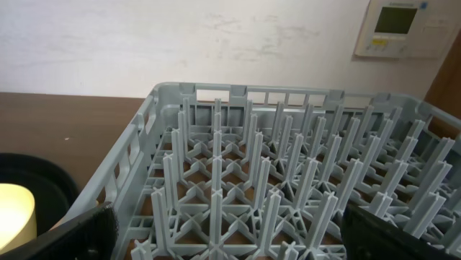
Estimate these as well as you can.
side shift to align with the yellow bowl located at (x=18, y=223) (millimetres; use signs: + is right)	-202
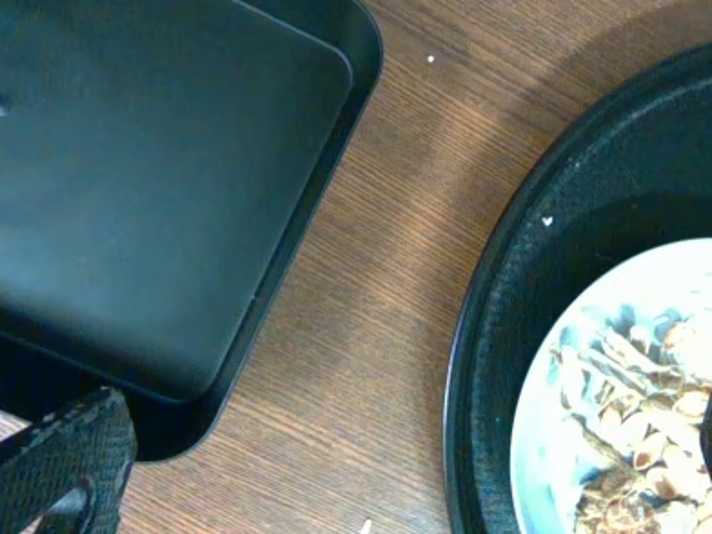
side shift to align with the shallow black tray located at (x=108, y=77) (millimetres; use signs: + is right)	-132
